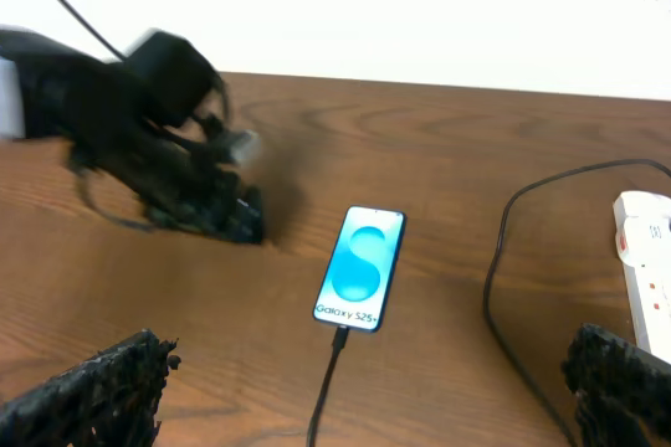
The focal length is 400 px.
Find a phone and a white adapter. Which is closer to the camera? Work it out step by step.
Phone: at (358, 275), depth ≈ 46.2 cm
White adapter: at (660, 253), depth ≈ 39.0 cm
Depths: 39.0 < 46.2
Closer: white adapter
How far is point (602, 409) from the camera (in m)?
0.08
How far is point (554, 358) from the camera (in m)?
0.40
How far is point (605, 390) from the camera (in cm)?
8.2
